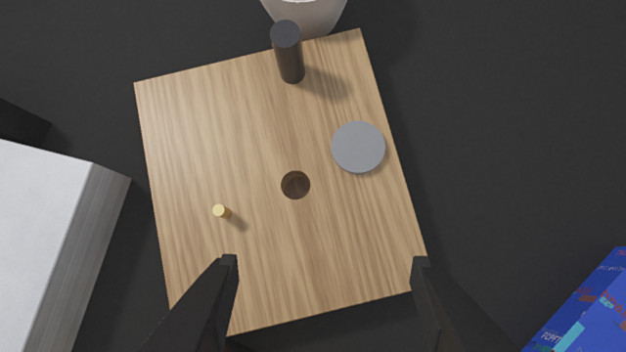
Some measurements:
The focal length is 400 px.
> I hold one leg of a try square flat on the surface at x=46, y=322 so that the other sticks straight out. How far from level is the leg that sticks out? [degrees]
0
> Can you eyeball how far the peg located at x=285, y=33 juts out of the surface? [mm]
52
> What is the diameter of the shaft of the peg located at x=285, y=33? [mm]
19
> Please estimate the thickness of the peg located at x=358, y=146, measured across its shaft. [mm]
37
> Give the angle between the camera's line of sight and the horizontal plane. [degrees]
78
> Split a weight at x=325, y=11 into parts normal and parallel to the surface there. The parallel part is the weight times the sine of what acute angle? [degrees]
80
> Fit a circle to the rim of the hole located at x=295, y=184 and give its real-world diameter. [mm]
20
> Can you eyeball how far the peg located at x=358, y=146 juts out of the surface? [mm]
6
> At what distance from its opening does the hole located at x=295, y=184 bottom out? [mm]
25
